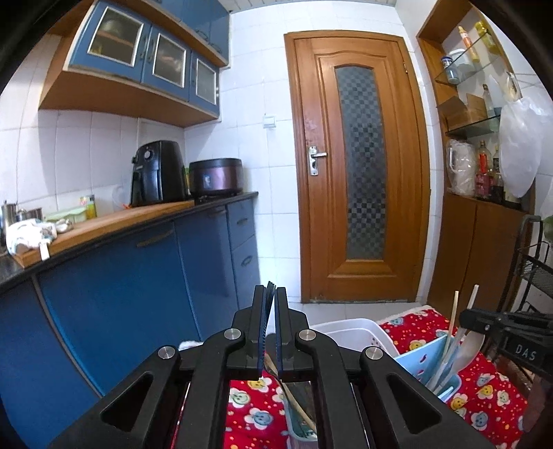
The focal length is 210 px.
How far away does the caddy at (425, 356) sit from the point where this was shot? around 6.4 in
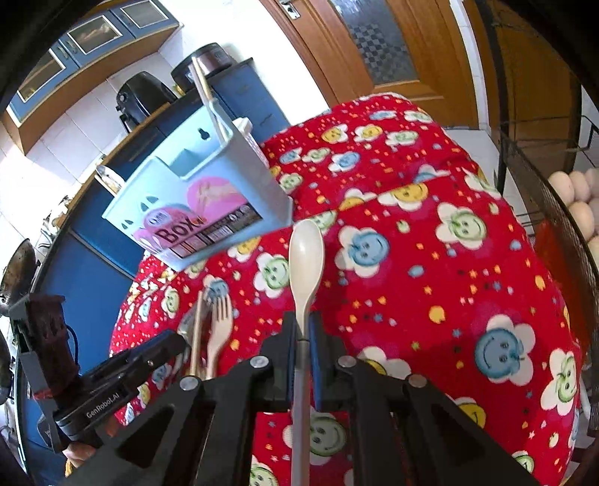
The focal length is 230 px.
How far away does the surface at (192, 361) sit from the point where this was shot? around 6.4 in
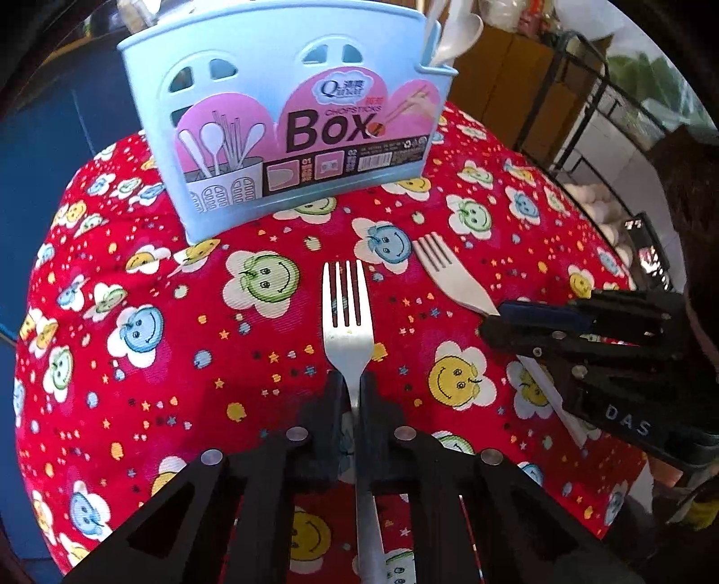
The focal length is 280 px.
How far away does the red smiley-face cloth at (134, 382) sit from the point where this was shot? around 4.0 in
